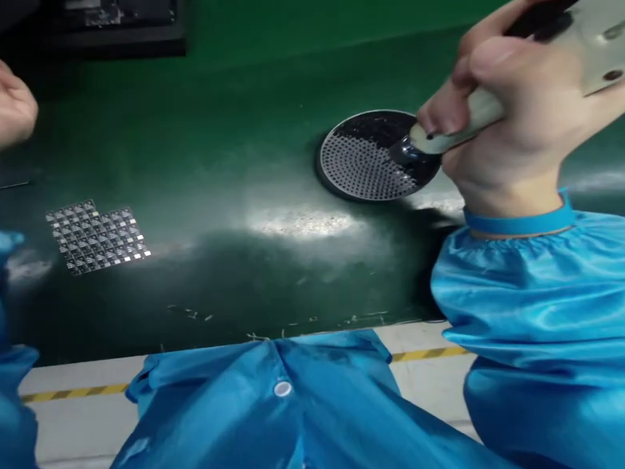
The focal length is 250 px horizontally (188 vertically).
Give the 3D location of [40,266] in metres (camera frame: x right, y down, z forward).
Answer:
(-0.299, 0.045, 0.199)

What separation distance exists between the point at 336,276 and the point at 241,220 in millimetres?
129

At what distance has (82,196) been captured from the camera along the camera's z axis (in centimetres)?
21.8

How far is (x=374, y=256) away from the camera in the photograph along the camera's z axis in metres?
0.29

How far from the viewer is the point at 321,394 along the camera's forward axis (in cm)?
25.1

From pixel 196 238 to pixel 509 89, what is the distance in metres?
0.24

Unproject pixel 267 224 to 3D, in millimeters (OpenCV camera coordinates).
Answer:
(-49, -14, 268)

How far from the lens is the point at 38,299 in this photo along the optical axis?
197mm

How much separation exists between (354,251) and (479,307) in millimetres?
112

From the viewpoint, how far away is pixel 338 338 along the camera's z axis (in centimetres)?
43.4

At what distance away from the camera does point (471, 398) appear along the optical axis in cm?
29.5

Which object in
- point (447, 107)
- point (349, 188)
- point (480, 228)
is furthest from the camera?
point (349, 188)

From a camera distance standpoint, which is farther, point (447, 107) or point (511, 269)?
point (511, 269)

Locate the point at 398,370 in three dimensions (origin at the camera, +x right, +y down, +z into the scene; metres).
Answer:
(0.329, 0.744, 1.145)

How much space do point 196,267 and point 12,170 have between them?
25.8 cm

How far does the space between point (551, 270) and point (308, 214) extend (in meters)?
0.18

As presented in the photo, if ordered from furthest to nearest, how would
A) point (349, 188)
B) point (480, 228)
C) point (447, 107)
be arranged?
point (349, 188) > point (480, 228) > point (447, 107)

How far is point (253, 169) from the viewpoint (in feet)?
0.88

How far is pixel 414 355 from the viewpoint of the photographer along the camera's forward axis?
1166 mm

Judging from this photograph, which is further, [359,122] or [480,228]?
[359,122]

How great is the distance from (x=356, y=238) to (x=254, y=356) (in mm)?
239

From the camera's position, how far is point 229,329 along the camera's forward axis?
0.25 metres
